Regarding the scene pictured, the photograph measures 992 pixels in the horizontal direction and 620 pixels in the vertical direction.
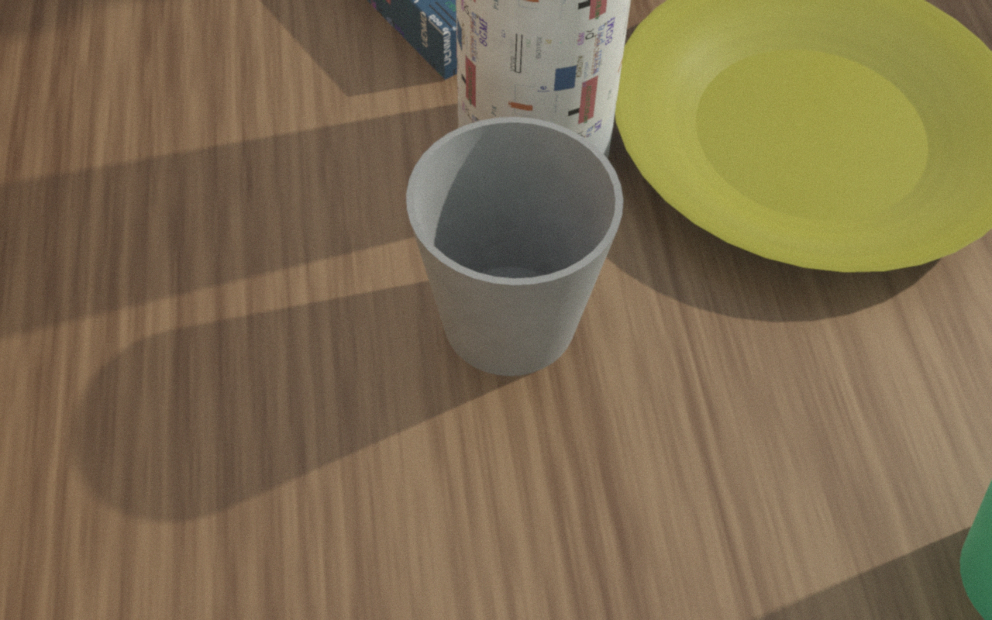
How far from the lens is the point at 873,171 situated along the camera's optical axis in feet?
1.939

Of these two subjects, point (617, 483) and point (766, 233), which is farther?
point (766, 233)

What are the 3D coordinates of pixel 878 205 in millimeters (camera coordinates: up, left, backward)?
(51, -186, -579)

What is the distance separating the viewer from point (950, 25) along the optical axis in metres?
0.625

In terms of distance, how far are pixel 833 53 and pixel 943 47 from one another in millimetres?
55

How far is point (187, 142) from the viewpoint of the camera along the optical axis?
60.0cm

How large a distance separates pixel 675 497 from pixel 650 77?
0.228m

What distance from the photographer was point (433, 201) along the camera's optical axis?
497mm

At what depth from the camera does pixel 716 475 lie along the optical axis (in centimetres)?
50.0

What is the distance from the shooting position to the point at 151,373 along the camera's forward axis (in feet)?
1.719

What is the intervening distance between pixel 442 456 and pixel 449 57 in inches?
8.79

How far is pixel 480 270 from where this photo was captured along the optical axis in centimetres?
55.1

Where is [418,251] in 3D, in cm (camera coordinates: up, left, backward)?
(2.8, 3.7, -56.4)

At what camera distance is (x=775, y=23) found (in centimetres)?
64.2

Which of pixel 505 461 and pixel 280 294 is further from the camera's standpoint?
pixel 280 294

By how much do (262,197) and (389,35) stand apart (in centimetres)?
12.7

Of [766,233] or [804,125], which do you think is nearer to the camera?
[766,233]
